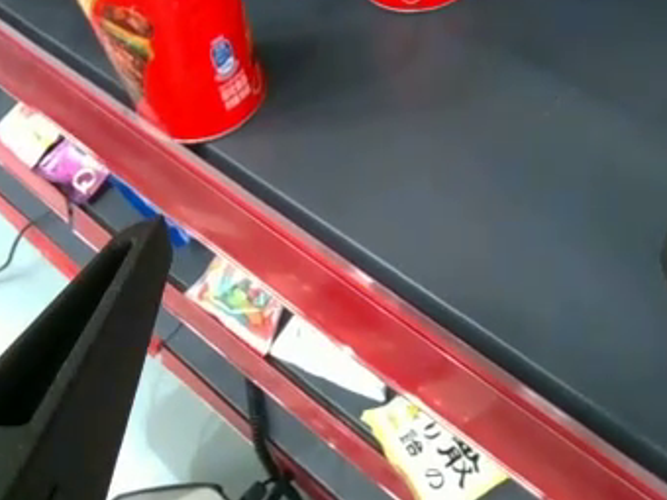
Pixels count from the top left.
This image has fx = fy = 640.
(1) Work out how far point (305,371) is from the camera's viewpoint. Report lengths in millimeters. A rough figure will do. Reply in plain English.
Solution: From the viewpoint of this photo, point (305,371) is 680 millimeters away.
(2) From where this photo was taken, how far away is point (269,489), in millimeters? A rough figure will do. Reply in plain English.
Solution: From the lens, point (269,489) is about 1097 millimeters away.
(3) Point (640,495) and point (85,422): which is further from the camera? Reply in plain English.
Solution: Depth comparison of point (640,495) and point (85,422): the farther is point (640,495).
